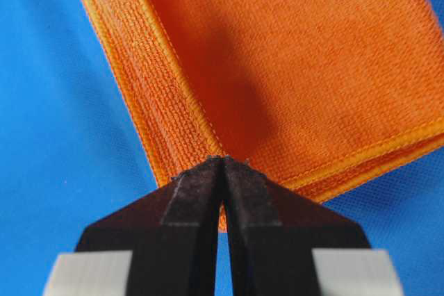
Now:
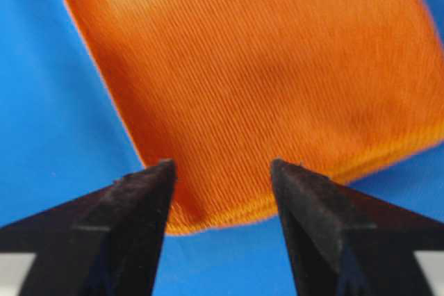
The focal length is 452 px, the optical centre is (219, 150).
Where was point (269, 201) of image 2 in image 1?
hidden
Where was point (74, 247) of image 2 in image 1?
on the gripper
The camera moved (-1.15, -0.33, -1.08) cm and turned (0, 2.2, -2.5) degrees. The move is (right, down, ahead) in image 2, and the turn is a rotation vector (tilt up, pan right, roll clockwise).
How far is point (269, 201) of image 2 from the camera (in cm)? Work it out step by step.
Match in image 1: hidden, so can't triangulate
Depth ≈ 21.0 cm
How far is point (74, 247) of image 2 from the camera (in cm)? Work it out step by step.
Match in image 1: it moves with the camera, so can't triangulate
Depth ≈ 7.9 cm
